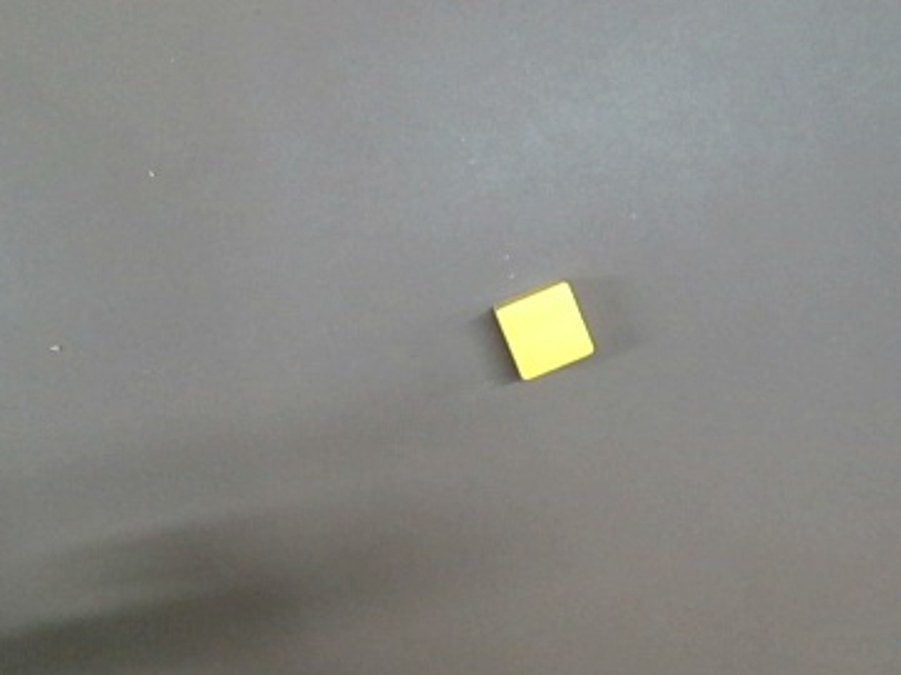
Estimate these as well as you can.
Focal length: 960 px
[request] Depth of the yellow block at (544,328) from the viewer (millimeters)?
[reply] about 656 millimeters
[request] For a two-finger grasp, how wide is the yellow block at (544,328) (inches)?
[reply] about 2.1 inches
